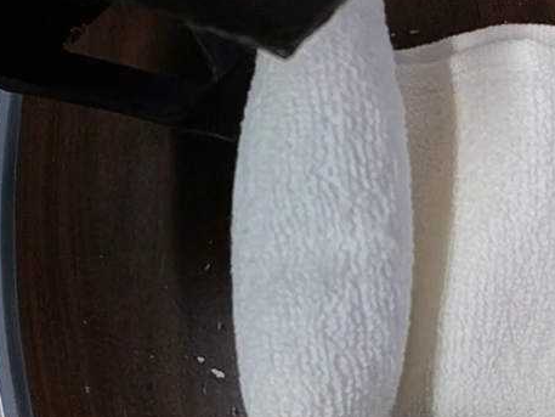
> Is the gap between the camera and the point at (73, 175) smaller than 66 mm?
no
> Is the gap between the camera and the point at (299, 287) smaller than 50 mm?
no
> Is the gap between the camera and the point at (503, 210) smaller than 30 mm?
no
